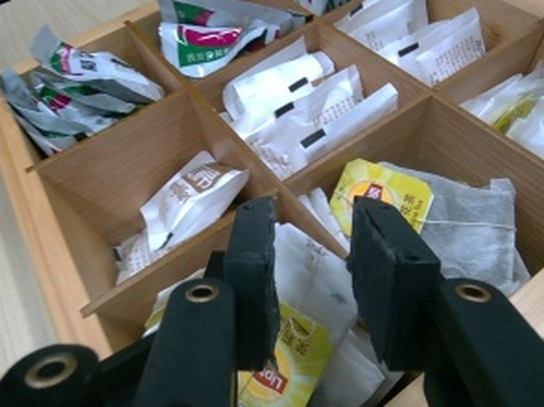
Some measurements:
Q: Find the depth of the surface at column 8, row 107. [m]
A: The camera is 0.178 metres from the surface at column 8, row 107.
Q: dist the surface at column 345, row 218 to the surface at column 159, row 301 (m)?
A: The distance is about 0.067 metres.
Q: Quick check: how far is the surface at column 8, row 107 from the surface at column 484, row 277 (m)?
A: ~0.203 metres
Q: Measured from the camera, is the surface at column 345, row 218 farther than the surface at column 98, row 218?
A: no
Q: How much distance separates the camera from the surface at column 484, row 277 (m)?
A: 0.128 metres, roughly.
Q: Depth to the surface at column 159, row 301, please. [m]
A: Maybe 0.126 metres.
